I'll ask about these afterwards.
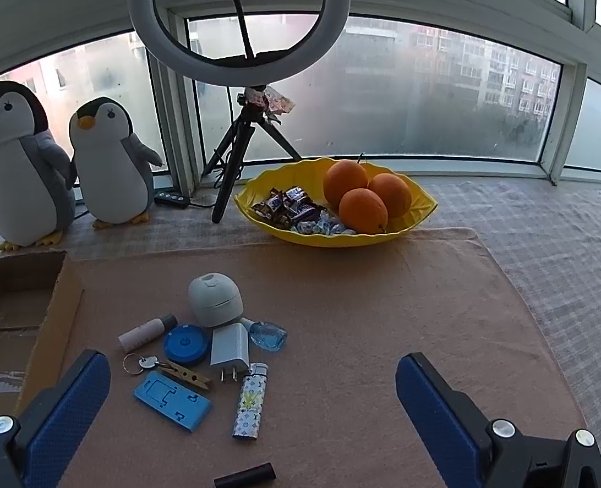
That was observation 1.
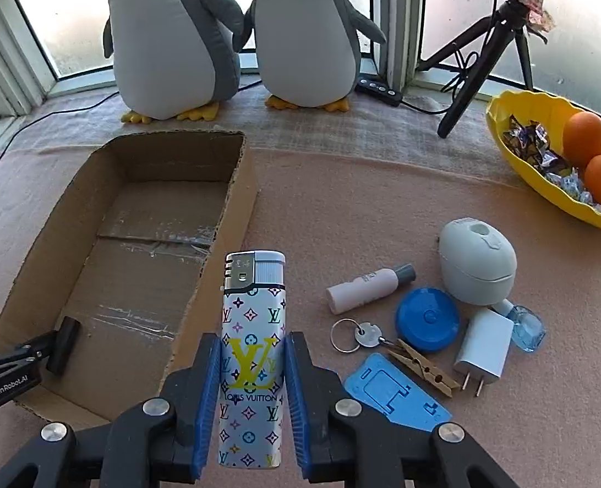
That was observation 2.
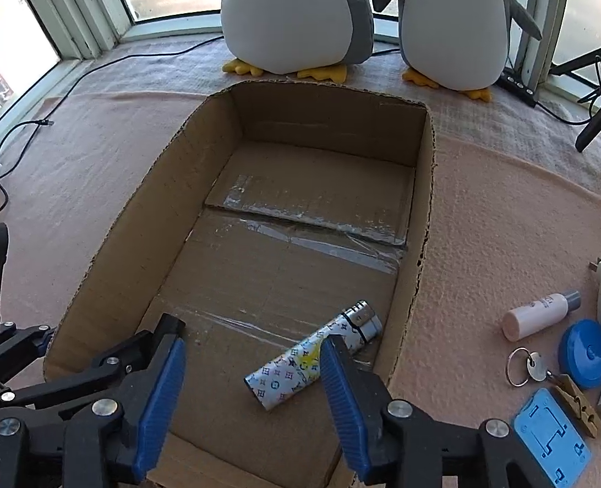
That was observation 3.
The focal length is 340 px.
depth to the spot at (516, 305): 20 cm
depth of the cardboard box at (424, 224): 17 cm
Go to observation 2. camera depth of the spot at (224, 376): 11 cm
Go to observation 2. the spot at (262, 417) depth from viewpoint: 10 cm
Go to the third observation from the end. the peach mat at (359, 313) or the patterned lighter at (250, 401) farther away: the peach mat
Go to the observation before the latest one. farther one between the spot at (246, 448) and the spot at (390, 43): the spot at (390, 43)
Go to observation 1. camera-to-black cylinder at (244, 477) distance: 23 cm
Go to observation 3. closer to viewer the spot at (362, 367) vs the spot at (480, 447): the spot at (480, 447)
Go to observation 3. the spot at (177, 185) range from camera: 23 cm
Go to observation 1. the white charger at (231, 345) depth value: 32 cm
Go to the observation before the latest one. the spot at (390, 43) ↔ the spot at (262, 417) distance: 43 cm
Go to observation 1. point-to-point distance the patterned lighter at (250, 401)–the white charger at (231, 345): 6 cm
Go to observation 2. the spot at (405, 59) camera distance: 39 cm
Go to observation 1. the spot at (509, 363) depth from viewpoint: 33 cm
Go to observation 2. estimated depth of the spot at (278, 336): 11 cm
